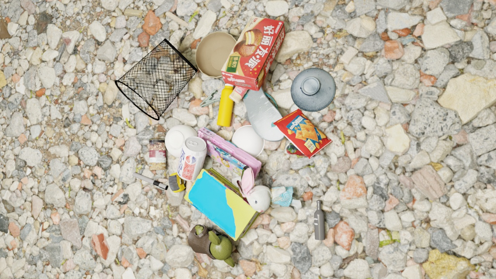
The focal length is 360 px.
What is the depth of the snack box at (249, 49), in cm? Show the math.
Opposite edges: (269, 18), (236, 85)
Physical size ≈ 22.6 cm
Size in pixels = √((269 - 236)² + (85 - 18)²) = 75 px
Distance from the camera = focal length · physical size / size in pixels = 360 · 22.6 / 75 = 108.5 cm
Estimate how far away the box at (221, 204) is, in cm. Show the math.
Opposite edges: (196, 179), (250, 225)
Physical size ≈ 22.3 cm
Size in pixels = √((250 - 196)² + (225 - 179)²) = 71 px
Distance from the camera = focal length · physical size / size in pixels = 360 · 22.3 / 71 = 113.1 cm
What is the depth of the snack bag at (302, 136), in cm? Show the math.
Opposite edges: (285, 115), (319, 151)
Physical size ≈ 14.3 cm
Size in pixels = √((319 - 285)² + (151 - 115)²) = 50 px
Distance from the camera = focal length · physical size / size in pixels = 360 · 14.3 / 50 = 103.0 cm
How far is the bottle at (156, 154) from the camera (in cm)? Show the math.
Opposite edges: (157, 138), (157, 170)
Physical size ≈ 10.7 cm
Size in pixels = 170 - 138 = 32 px
Distance from the camera = focal length · physical size / size in pixels = 360 · 10.7 / 32 = 120.4 cm
